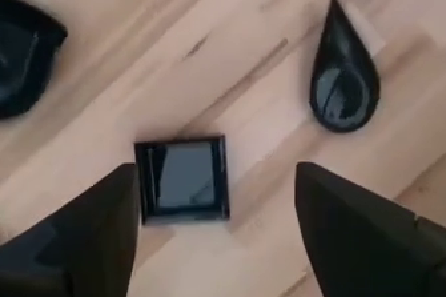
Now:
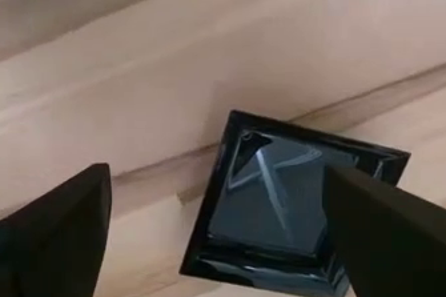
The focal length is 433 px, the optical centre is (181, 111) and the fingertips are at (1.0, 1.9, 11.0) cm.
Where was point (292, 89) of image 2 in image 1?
[167, 122]
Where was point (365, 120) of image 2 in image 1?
[209, 125]
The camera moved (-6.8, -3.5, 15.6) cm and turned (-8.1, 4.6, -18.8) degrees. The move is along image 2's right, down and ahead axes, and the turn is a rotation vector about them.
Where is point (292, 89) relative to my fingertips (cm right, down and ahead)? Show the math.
Match in image 1: (167, 122)
Lens distortion: small
Without the rotation = (167, 122) rotated by (8.1, -4.6, 18.8) degrees = (140, 51)
Disparity in x = 140 - 292 = -152 px
Pixels from centre = 140 - 181 = -41 px
Depth = (focal length * move right - pixels from centre * move ahead) / disparity = (433 * (-6.8) - (-41) * 15.6) / (-152) = (-2944.4 - (-639.6)) / (-152) = -2304.8 / (-152) = 15.2 cm
Right of the camera = (x - centre x) * depth / focal length = (292 - 181) * 15.2 / 433 = 3.9 cm
Down from the camera = (y - centre y) * depth / focal length = (89 - 111) * 15.2 / 433 = -0.8 cm
Offset = (right, down, depth) - fingertips = (3.9, -0.8, 15.2) - (1.0, 1.9, 11.0) = (2.9, -2.7, 4.2) cm
Between the fingers? no
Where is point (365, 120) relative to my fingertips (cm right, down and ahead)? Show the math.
Match in image 1: (209, 125)
Lens distortion: small
Without the rotation = (209, 125) rotated by (8.1, -4.6, 18.8) degrees = (179, 67)
Disparity in x = 179 - 365 = -186 px
Pixels from centre = 179 - 181 = -2 px
Depth = (focal length * move right - pixels from centre * move ahead) / disparity = (433 * (-6.8) - (-2) * 15.6) / (-186) = (-2944.4 - (-31.2)) / (-186) = -2913.2 / (-186) = 15.7 cm
Right of the camera = (x - centre x) * depth / focal length = (365 - 181) * 15.7 / 433 = 6.7 cm
Down from the camera = (y - centre y) * depth / focal length = (120 - 111) * 15.7 / 433 = 0.3 cm
Offset = (right, down, depth) - fingertips = (6.7, 0.3, 15.7) - (1.0, 1.9, 11.0) = (5.7, -1.6, 4.7) cm
Between the fingers? no
